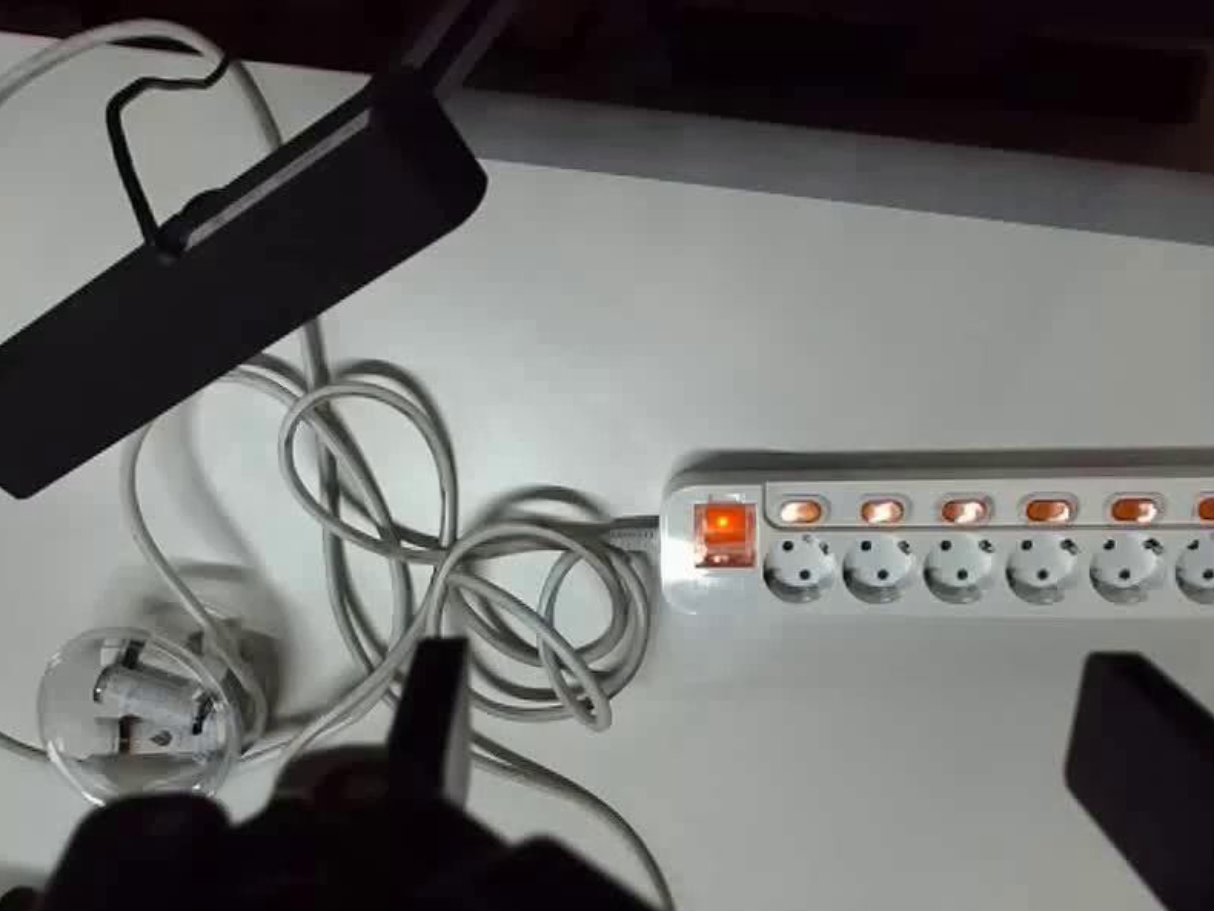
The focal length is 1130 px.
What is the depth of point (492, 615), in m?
0.668
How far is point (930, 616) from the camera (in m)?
0.610
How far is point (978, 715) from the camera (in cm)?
65.9
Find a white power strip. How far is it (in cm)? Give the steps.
Location: (919, 543)
Edges: (971, 470), (971, 616)
Size in the image = 616 - 470 = 146 px
Real size: about 7.9 cm
Depth = focal length * real size / size in the image = 1130 * 7.9 / 146 = 61.1 cm
